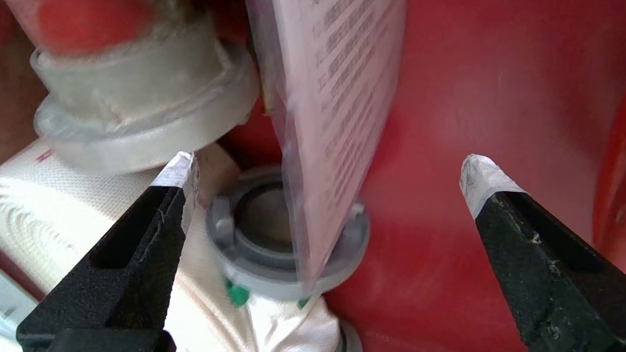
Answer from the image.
nearest pick (pixel (x=81, y=3), pixel (x=53, y=247))	pixel (x=81, y=3)
closer to viewer pixel (x=595, y=38) vs pixel (x=39, y=37)	pixel (x=39, y=37)
more distant of pixel (x=14, y=94) / pixel (x=550, y=279)	pixel (x=14, y=94)
camera-to-pixel (x=461, y=334) distance	35 cm
